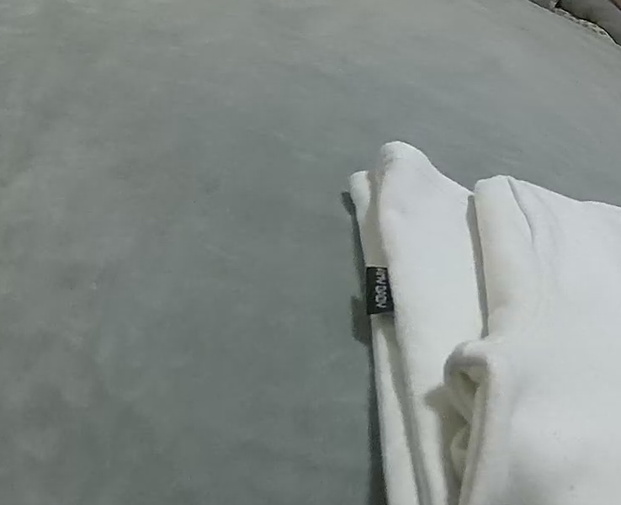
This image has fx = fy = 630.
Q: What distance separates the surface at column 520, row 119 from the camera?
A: 510 mm.
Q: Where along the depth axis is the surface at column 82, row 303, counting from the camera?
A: 190 mm.
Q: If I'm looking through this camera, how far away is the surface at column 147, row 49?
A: 360 mm.
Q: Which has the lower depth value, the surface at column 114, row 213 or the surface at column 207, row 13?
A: The surface at column 114, row 213.
